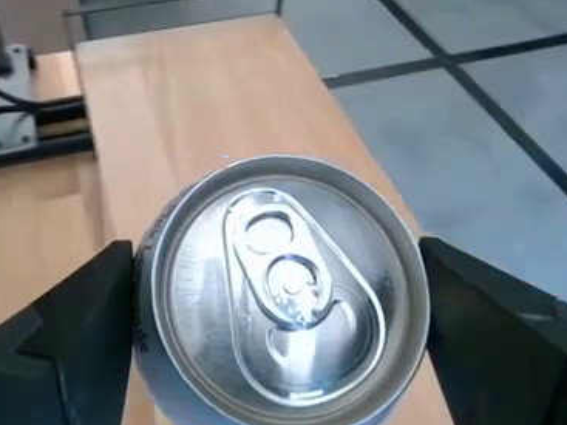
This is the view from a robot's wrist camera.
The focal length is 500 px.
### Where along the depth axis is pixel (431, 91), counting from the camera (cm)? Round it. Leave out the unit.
203

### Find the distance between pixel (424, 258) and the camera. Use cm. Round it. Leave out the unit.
11

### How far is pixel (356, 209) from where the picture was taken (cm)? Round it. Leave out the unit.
11

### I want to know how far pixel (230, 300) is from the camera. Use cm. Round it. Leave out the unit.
9

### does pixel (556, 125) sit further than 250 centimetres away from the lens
No

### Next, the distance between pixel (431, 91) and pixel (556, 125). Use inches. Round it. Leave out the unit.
18

